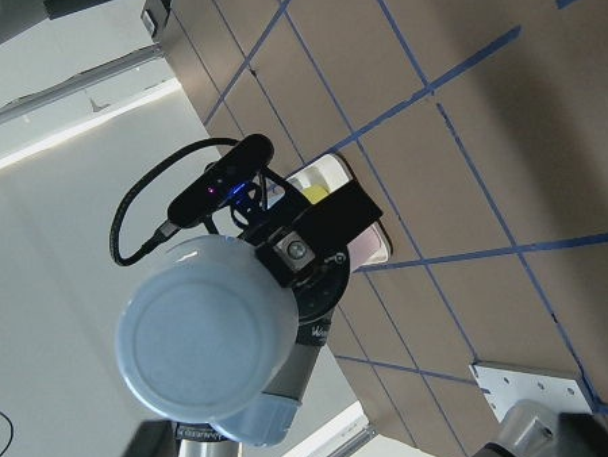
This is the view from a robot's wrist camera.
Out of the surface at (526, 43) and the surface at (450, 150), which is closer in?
The nearer one is the surface at (526, 43).
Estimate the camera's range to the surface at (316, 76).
Depth: 102.9cm.
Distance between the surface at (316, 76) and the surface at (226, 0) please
About 28.1cm, straight-line.
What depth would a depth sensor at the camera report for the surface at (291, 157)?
129.1cm.
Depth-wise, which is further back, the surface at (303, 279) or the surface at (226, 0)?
That would be the surface at (226, 0).
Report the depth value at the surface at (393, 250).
It's 111.1cm away.
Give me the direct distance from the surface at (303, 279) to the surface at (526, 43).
It's about 45.3cm.
